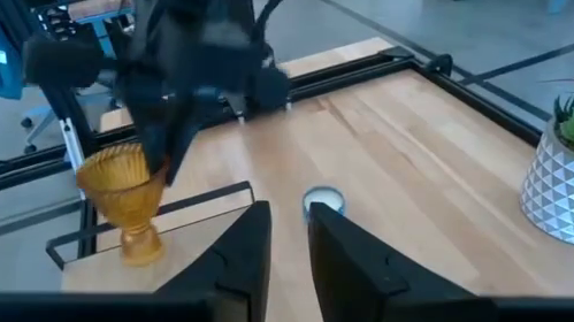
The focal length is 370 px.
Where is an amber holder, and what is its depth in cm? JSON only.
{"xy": [125, 198], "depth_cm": 28.3}
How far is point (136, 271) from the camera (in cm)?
35.2
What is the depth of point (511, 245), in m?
0.478
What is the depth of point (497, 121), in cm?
66.9
